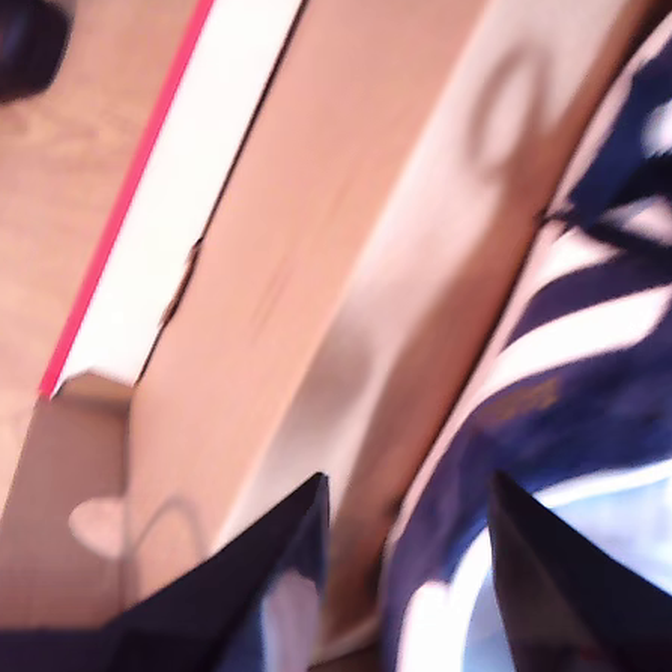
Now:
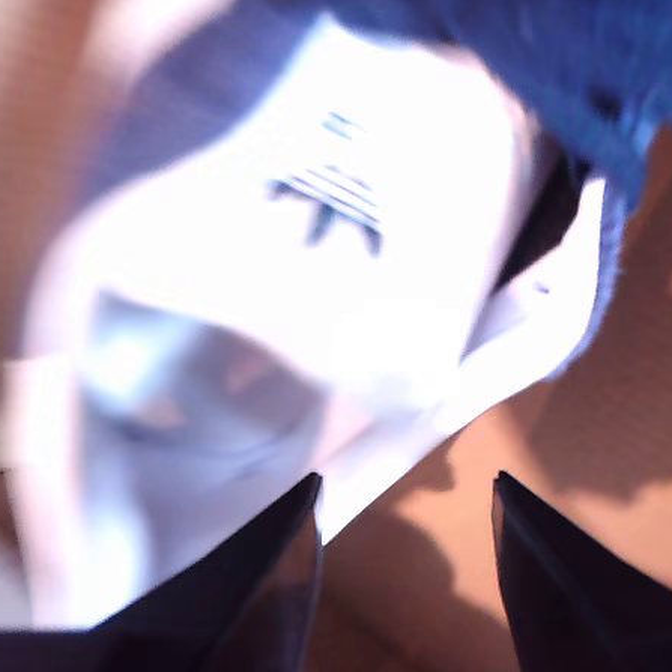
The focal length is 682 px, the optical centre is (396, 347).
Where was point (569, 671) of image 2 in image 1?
on the gripper
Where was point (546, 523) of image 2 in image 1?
on the gripper
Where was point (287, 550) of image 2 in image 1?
on the gripper
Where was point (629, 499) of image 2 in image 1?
out of view
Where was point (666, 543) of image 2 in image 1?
out of view
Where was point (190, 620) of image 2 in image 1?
on the gripper
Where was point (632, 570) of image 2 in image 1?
on the gripper
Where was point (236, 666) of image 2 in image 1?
on the gripper
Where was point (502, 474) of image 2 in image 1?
on the gripper
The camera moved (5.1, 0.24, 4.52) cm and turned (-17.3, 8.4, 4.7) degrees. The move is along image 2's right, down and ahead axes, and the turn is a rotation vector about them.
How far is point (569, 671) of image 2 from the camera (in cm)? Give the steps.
Same point in image 1: it moves with the camera, so can't triangulate
Depth by eye ~ 9.1 cm
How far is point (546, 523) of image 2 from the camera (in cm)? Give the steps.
Same point in image 1: it moves with the camera, so can't triangulate
Depth by eye ~ 10.7 cm
